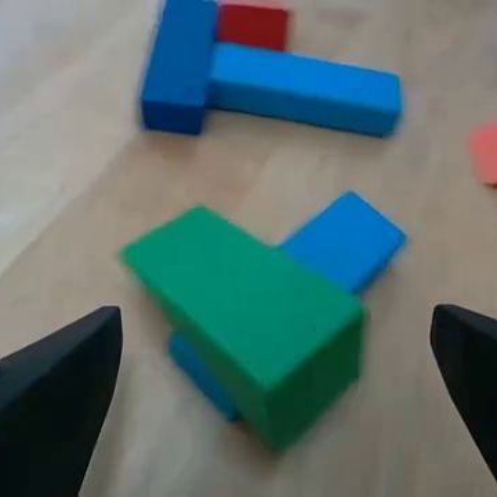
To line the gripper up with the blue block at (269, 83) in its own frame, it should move 0.2 inches to the right and 2.3 inches up.
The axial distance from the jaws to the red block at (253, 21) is 4.2 inches.
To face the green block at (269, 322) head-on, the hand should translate 0.1 inches to the left and 0.4 inches up.
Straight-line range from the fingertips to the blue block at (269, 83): 4.1 inches.
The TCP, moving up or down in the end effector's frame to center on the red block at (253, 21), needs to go 3.2 inches up.
